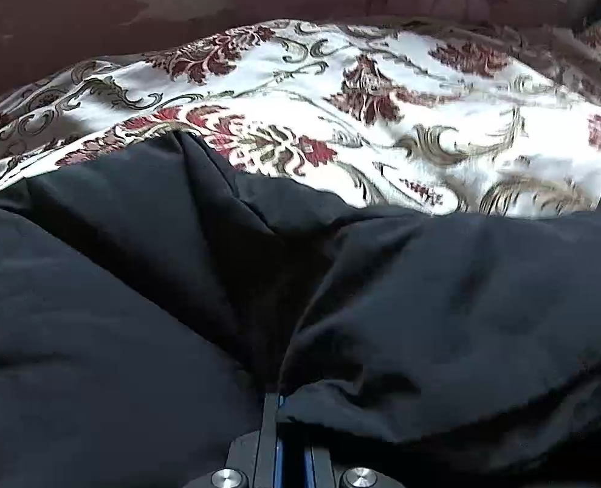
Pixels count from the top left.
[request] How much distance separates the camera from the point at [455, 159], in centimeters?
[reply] I'd say 28.4 centimeters.
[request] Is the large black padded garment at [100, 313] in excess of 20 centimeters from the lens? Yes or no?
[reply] no
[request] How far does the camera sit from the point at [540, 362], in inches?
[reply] Maybe 3.4 inches.
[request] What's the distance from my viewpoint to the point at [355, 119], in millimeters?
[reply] Maybe 375 millimeters.
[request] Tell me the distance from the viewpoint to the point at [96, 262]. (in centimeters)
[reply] Depth: 11.5 centimeters.
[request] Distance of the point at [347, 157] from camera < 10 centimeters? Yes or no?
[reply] no
